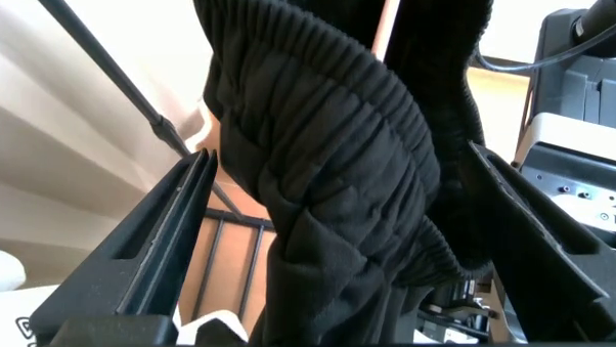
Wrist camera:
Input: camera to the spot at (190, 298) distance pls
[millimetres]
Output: 1232 mm.
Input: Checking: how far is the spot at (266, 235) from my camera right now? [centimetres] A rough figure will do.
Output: 132 cm.
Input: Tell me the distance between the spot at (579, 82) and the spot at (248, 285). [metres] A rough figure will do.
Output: 1.14 m.
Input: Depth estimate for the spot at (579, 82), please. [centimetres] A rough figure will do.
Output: 50 cm.
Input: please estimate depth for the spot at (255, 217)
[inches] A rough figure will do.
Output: 53 in.
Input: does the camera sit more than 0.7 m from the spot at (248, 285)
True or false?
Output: True.
